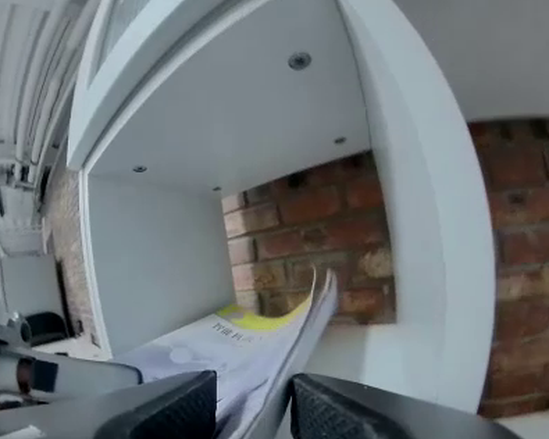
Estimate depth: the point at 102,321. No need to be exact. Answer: I'd say 6 inches.
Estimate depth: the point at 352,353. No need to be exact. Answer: I'd say 8 inches.
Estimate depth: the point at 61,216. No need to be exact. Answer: I'd say 53 inches.
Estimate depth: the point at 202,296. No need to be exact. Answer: I'd say 11 inches.
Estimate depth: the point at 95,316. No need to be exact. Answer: I'd say 6 inches.
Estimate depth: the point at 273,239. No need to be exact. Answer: I'd say 16 inches.
